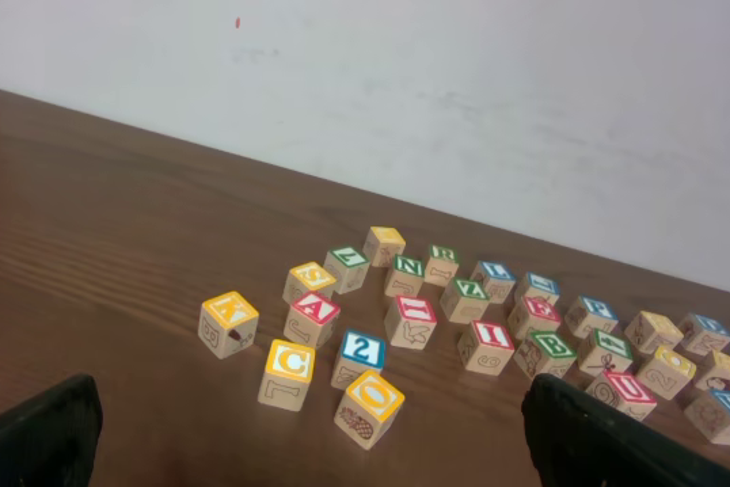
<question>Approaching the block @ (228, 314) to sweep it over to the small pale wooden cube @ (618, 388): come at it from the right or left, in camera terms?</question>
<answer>Left</answer>
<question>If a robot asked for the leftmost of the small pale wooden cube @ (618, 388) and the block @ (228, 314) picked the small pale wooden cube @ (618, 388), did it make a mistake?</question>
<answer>Yes</answer>
